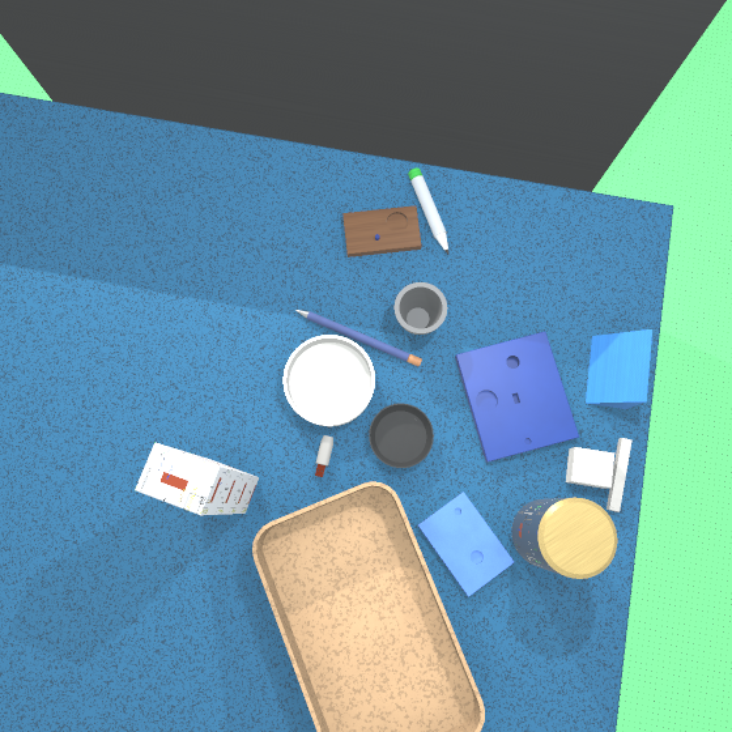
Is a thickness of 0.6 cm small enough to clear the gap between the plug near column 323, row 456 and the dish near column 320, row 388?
Yep.
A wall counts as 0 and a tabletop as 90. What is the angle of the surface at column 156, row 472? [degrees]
90
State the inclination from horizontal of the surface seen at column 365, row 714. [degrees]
0
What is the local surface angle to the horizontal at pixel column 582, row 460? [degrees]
1
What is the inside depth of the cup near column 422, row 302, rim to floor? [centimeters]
4.3
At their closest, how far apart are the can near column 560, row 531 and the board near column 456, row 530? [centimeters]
0.9
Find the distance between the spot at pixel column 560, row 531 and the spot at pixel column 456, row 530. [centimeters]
13.4
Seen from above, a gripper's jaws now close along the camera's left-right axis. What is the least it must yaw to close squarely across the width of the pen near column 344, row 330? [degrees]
65
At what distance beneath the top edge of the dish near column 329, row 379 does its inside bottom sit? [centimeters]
1.6
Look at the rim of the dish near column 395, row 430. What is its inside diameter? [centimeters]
6.2
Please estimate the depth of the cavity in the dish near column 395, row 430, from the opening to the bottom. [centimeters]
1.1
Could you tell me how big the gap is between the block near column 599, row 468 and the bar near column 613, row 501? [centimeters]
0.6
